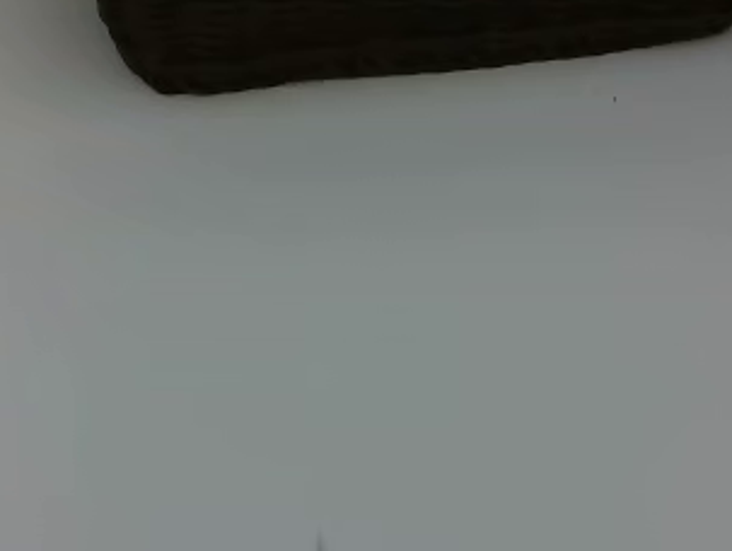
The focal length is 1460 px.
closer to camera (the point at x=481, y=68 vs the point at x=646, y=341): point at x=646, y=341
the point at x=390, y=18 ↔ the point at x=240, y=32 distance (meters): 0.050
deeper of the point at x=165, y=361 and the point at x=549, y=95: point at x=549, y=95
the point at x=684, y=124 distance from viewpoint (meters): 0.527
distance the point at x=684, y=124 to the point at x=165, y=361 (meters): 0.209
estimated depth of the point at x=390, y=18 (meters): 0.494
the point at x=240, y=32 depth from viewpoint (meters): 0.486
